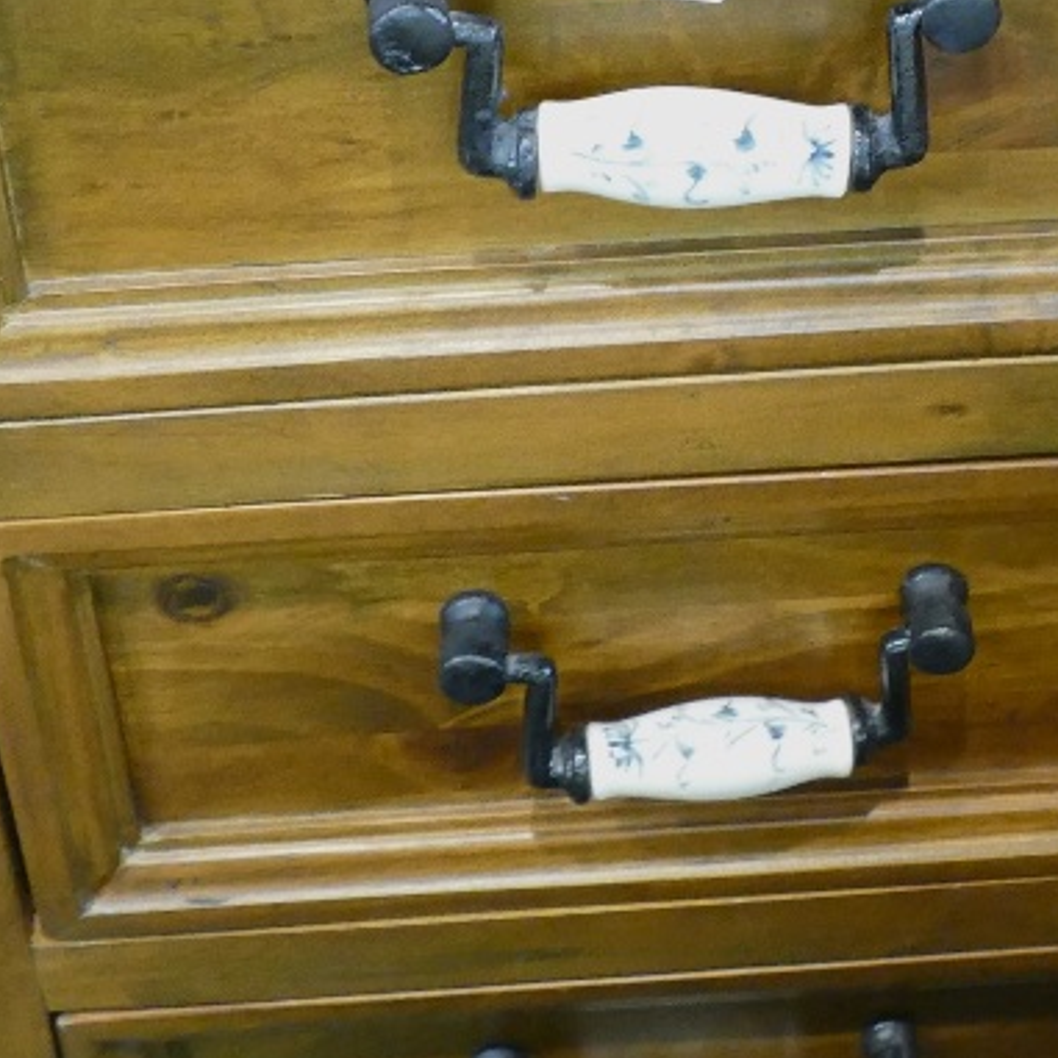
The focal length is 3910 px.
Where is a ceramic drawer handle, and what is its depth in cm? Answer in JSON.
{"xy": [690, 115], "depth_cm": 82.7}
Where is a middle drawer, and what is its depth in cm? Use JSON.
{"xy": [690, 684], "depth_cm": 97.6}
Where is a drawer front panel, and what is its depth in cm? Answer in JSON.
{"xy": [348, 231], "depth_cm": 86.9}
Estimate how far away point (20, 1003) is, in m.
1.009
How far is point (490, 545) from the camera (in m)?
0.936
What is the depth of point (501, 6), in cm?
83.4
